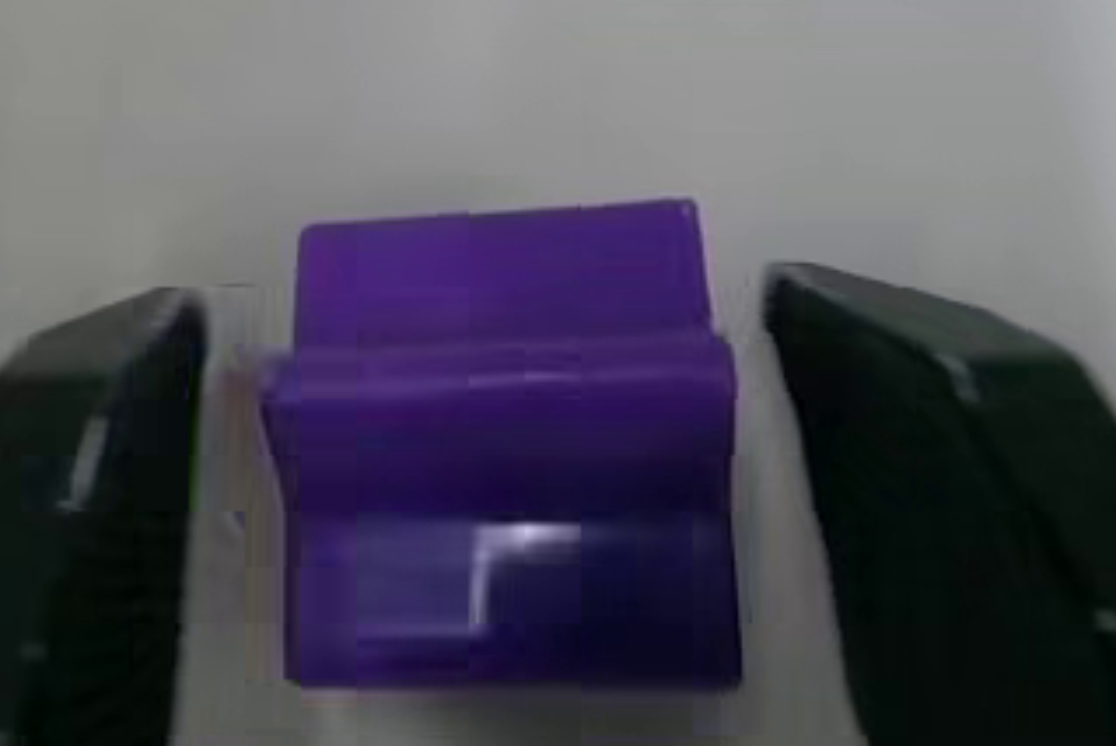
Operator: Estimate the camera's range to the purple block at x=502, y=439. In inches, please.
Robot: 3.6in from the camera.
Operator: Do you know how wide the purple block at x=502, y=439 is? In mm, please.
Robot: Somewhere near 32mm.
